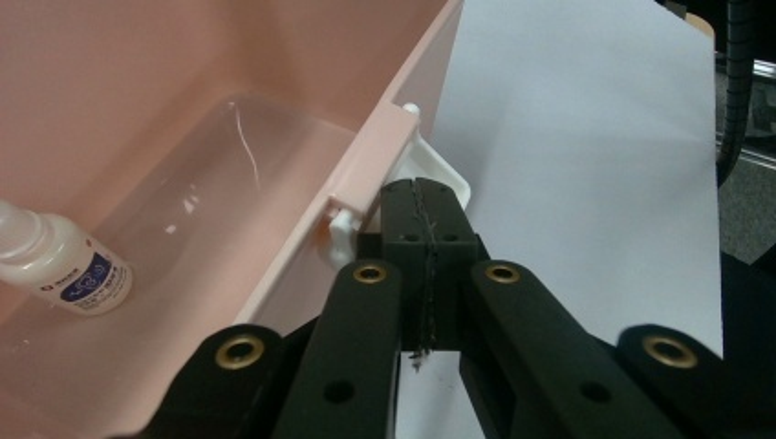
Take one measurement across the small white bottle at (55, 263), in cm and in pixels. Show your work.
Actual span ≈ 3.0 cm
Opposite edges: (41, 296), (74, 225)
Span in the image = √((74 − 41)² + (296 − 225)²) = 78 px
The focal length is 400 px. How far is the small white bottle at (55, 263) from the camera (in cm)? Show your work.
Depth = focal length × actual span ÷ span in the image = 400 × 3.0 ÷ 78 = 15.4 cm
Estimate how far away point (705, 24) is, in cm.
34.9
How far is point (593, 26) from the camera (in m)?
0.339
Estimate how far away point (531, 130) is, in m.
0.273
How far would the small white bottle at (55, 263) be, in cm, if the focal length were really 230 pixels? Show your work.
Depth = focal length × actual span ÷ span in the image = 230 × 3.0 ÷ 78 = 8.8 cm
